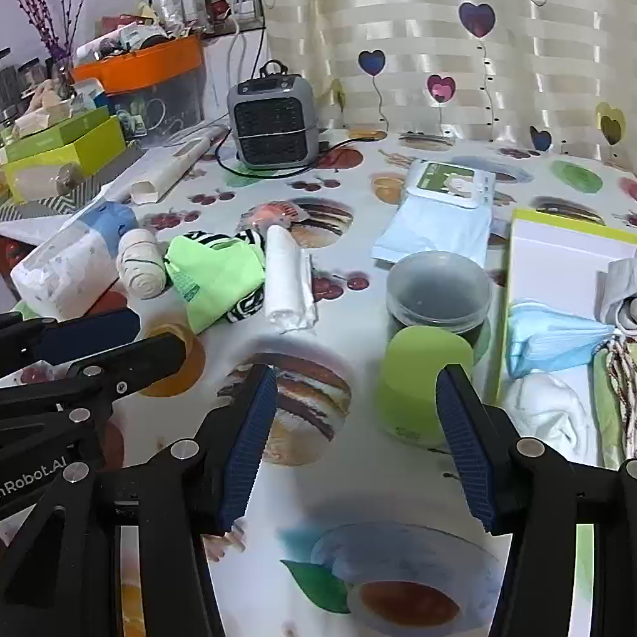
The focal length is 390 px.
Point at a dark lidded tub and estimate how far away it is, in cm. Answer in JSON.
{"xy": [440, 298], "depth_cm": 23.5}
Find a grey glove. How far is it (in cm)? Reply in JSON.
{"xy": [634, 301], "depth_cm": 23.7}
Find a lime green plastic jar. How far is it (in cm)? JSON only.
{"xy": [421, 383], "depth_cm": 18.8}
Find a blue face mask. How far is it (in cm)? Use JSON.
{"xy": [549, 342], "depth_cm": 23.0}
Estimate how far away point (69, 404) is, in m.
0.095
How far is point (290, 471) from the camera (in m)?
0.210
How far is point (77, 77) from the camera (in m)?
0.605
